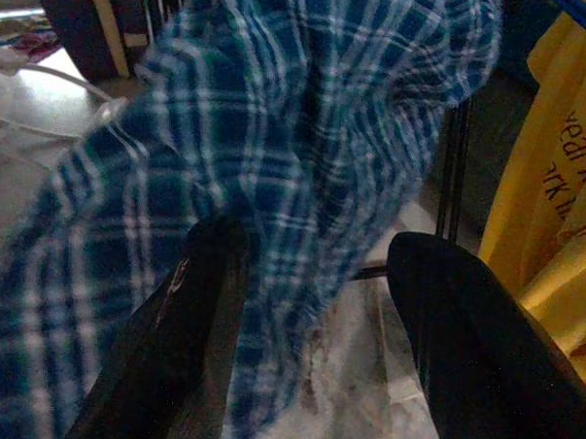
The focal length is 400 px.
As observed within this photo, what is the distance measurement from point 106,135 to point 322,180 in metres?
0.08

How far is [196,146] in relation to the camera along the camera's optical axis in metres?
0.12

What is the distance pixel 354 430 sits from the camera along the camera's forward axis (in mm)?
664

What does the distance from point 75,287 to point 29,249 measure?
0.01 meters

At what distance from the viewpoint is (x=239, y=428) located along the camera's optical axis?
116 mm

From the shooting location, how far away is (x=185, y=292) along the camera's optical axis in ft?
0.22

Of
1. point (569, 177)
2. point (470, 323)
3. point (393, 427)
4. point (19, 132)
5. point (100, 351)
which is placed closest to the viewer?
point (470, 323)

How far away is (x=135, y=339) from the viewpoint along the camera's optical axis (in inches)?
2.44

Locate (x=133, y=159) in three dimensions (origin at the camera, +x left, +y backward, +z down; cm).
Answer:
(4.5, -11.1, -1.7)

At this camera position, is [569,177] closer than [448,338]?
No

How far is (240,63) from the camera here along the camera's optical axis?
11.8 cm

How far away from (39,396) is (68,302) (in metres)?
0.02

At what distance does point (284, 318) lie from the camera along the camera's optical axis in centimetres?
13.2

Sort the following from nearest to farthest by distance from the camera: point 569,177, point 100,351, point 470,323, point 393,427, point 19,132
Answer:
point 470,323
point 100,351
point 569,177
point 393,427
point 19,132

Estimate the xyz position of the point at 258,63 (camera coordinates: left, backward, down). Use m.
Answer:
(0.010, -0.121, -0.048)

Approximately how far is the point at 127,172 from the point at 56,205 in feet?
0.07

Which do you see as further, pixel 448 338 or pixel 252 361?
pixel 252 361

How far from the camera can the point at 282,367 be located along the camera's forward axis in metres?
0.12

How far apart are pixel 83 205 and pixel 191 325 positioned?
6.3cm

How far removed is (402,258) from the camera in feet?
0.31

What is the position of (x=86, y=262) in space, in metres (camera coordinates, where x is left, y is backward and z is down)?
(0.055, -0.105, 0.012)
